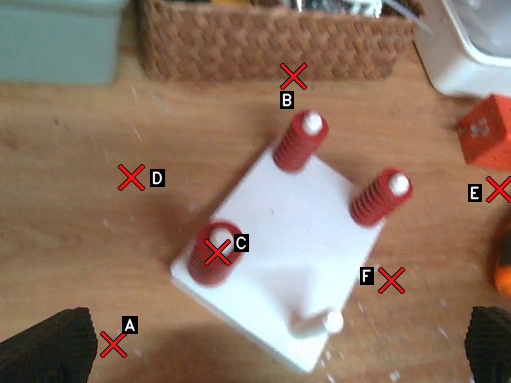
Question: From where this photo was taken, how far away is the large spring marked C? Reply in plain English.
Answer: Seen from the camera, the large spring marked C lies at a depth of 231 millimeters.

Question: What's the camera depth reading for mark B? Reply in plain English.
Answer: Seen from the camera, mark B lies at a depth of 385 millimeters.

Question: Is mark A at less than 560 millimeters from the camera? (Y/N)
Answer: Y

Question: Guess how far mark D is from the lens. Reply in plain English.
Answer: Looking through the camera, mark D is about 314 millimeters away.

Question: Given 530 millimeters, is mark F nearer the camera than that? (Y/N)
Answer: Y

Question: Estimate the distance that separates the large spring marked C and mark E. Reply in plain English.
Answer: The real-world distance between the large spring marked C and mark E is approximately 351 millimeters.

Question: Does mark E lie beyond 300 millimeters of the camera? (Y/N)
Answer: Y

